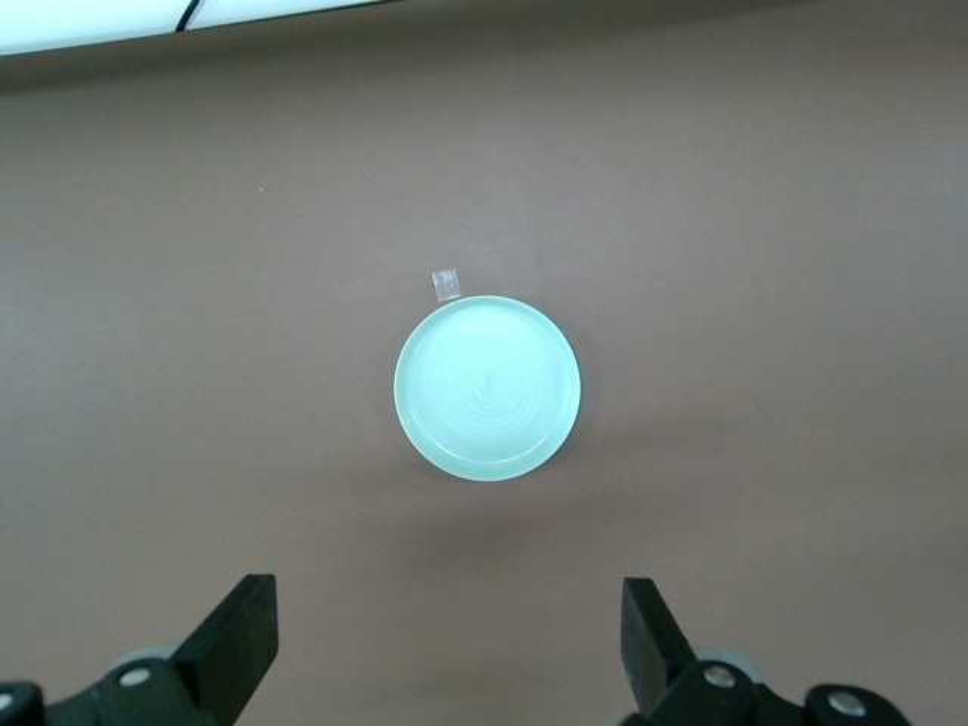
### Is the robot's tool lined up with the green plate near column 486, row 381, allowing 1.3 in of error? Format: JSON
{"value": true}

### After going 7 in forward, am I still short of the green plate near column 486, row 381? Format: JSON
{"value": true}

